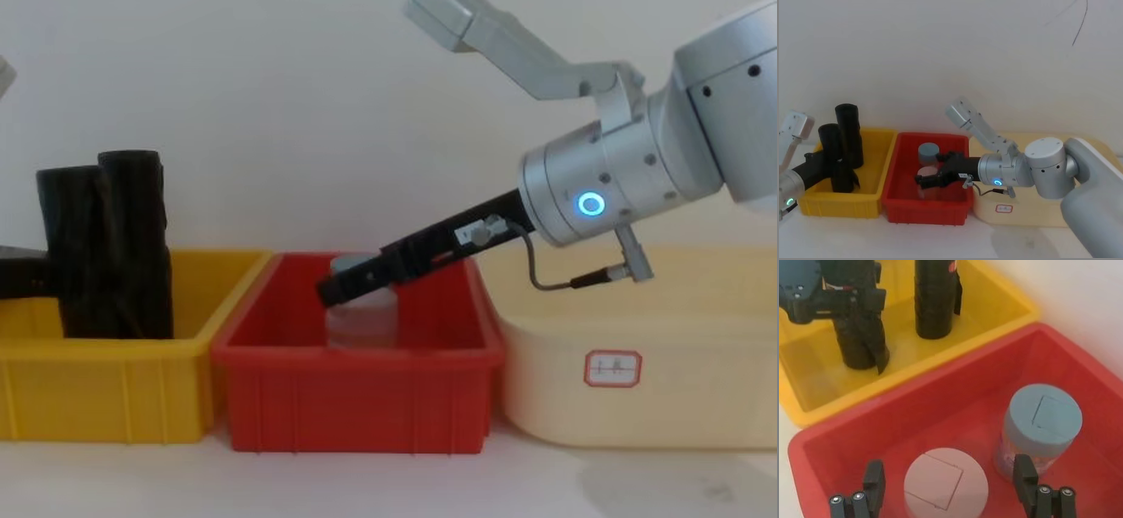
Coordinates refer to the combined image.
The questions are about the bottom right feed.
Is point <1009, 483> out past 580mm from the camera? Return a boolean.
false

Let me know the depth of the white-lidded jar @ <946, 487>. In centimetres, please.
16.7cm

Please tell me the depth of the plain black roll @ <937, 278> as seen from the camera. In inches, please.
11.6in

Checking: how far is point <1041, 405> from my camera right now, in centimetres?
20.7cm

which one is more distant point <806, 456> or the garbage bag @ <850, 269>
the garbage bag @ <850, 269>

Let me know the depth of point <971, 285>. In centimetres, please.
35.3cm

